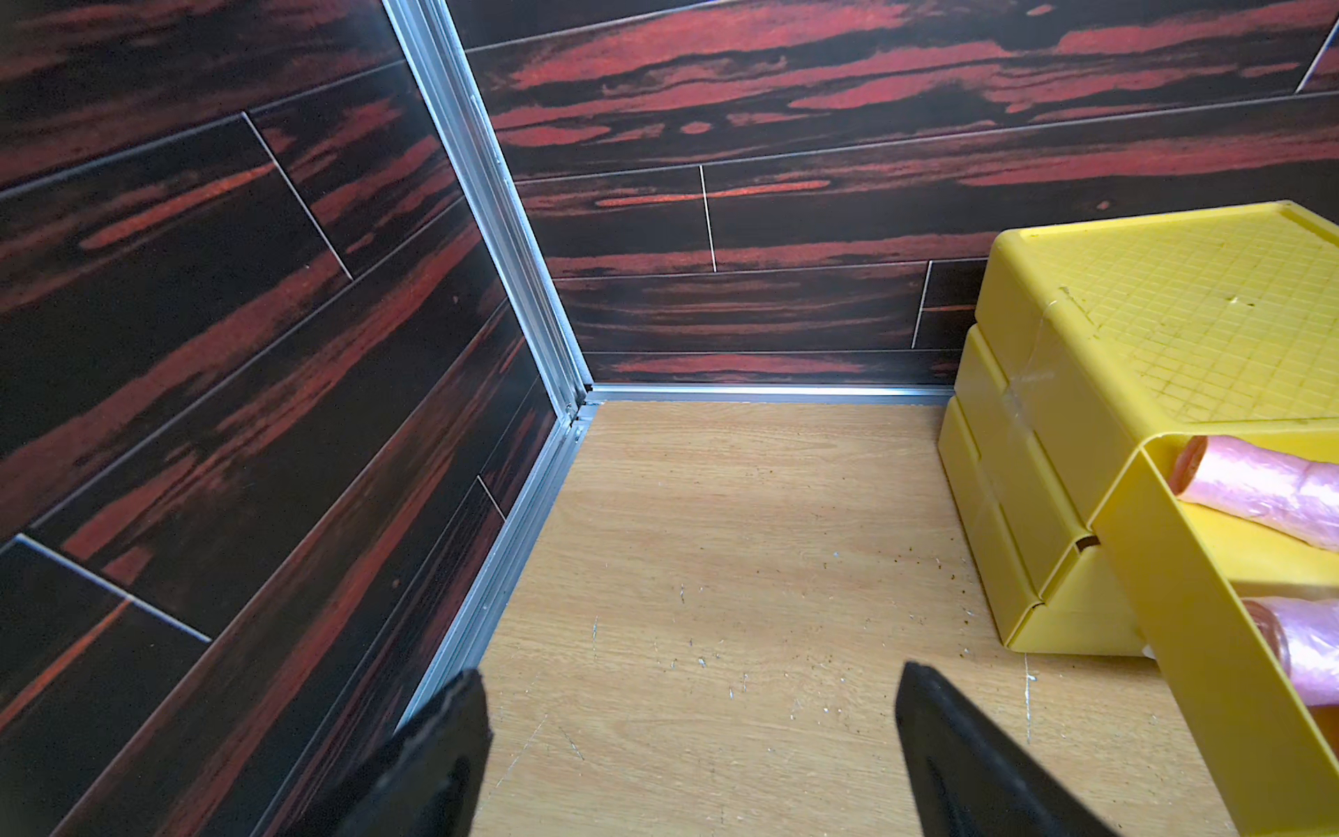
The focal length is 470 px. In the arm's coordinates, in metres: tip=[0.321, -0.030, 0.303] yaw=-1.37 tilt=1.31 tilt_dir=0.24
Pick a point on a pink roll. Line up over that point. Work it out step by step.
Pink roll: pixel (1234, 463)
Where the gripper would land: below the image
Error right in the image ≈ 0.256 m
Error up in the image ≈ 0.119 m
Image right, in the arm's axes = (cos(yaw), sin(yaw)) = (cos(-1.37), sin(-1.37)) = (0.199, -0.980)
Image up, in the arm's axes = (-sin(yaw), cos(yaw)) = (0.980, 0.199)
Move = error right · image right + error up · image up = 0.256 · (0.199, -0.980) + 0.119 · (0.980, 0.199) = (0.168, -0.227) m
Target = tip + move = (0.321, -0.030) + (0.168, -0.227) = (0.489, -0.257) m
Distance to move = √(0.168² + (-0.227)²) = 0.282 m
Lined up before moving (within 0.02 m)? 0.282 ≥ 0.02, so no
